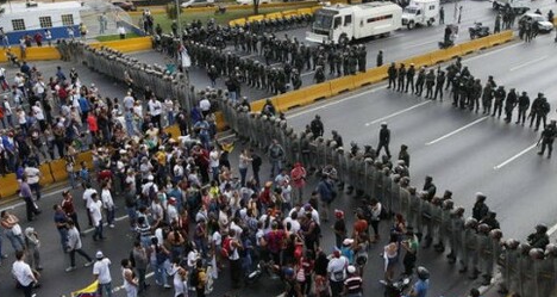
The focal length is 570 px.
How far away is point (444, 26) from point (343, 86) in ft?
66.1

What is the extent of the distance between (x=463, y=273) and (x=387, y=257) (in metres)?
2.12

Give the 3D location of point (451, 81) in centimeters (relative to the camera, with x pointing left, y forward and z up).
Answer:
(-797, 2617, 307)

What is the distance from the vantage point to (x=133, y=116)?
21769 millimetres

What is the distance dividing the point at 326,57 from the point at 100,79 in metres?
12.5

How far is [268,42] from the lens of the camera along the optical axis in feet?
107

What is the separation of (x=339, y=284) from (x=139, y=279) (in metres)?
4.63

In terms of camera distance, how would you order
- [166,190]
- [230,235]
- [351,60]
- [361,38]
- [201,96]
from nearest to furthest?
[230,235], [166,190], [201,96], [351,60], [361,38]

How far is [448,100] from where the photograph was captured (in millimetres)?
26521

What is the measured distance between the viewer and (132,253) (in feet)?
41.5

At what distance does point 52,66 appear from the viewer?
34159 mm

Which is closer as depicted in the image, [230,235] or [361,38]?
[230,235]

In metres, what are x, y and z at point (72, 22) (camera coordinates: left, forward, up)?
(14.71, 40.94, 8.99)

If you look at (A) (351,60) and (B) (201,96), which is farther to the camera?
(A) (351,60)

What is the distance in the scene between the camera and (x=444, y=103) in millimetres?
26211

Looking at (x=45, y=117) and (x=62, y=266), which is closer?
(x=62, y=266)

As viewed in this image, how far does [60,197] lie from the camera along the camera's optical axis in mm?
18543

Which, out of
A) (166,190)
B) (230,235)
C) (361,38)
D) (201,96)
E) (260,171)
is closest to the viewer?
(230,235)

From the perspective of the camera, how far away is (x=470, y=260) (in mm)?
13385

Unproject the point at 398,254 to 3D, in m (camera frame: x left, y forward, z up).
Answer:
(-2.82, 13.36, -2.49)

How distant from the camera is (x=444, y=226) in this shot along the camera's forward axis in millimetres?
13853

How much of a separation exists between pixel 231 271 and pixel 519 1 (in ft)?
145

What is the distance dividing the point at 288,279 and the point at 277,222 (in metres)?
1.83
